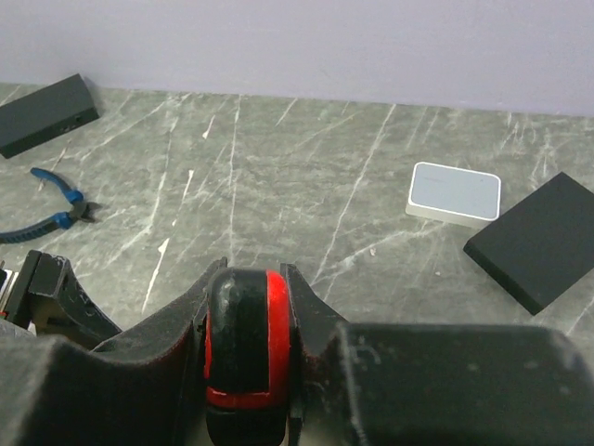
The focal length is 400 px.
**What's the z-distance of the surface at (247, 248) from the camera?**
I'd say 50.2 centimeters.

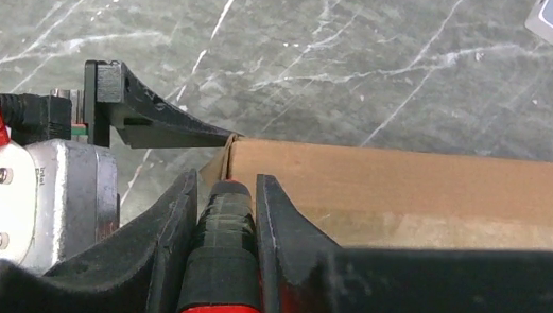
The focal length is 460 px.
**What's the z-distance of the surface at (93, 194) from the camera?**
I'd say 14.9 centimeters.

